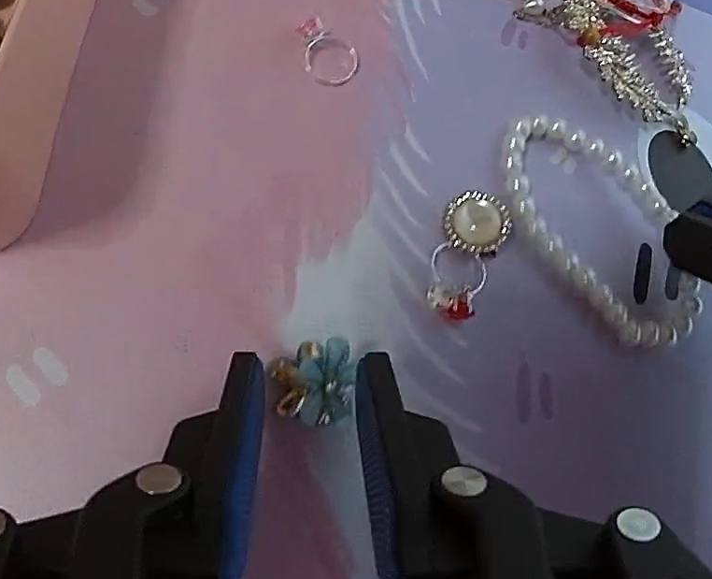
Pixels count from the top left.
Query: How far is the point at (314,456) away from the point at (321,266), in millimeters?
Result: 49 mm
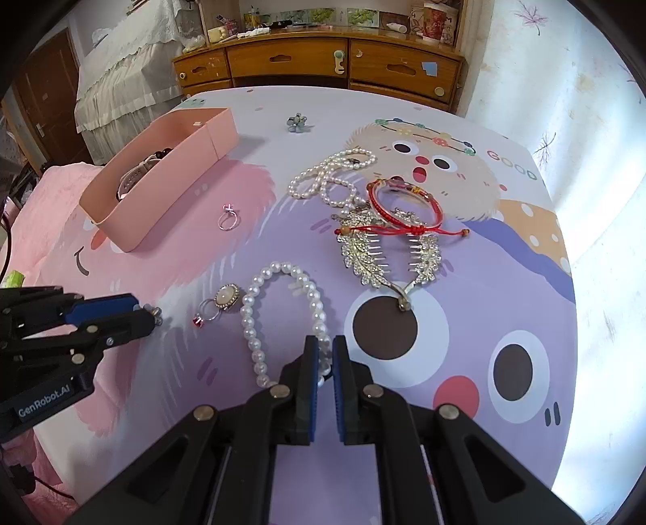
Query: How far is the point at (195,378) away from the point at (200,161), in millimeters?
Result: 202 mm
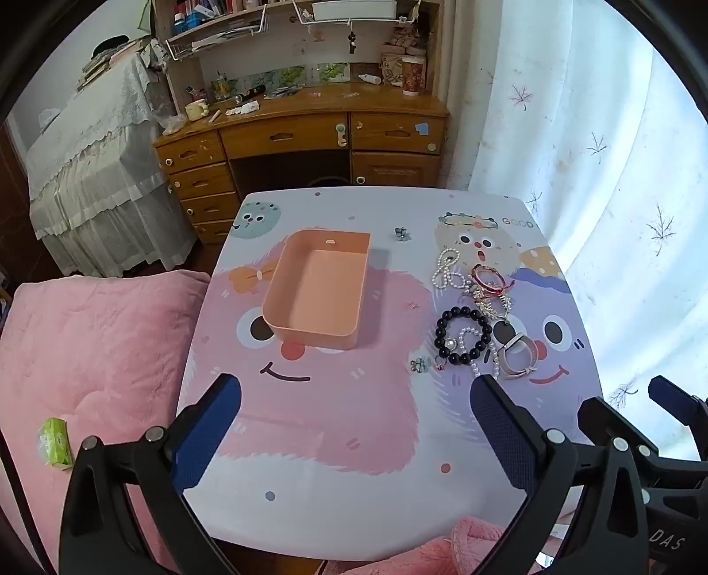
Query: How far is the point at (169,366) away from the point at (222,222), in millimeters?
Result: 882 mm
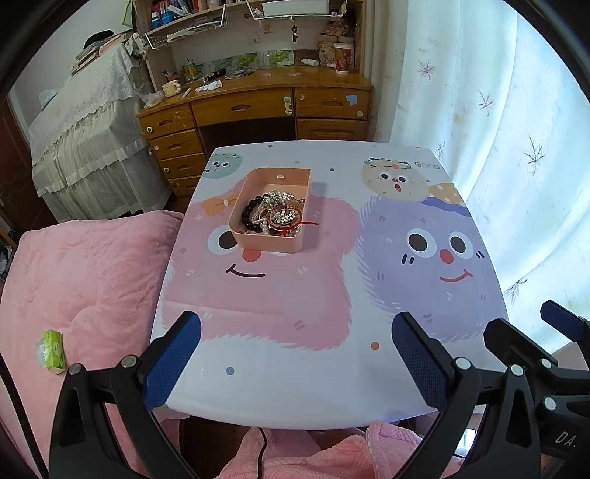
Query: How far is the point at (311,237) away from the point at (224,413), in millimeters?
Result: 328 mm
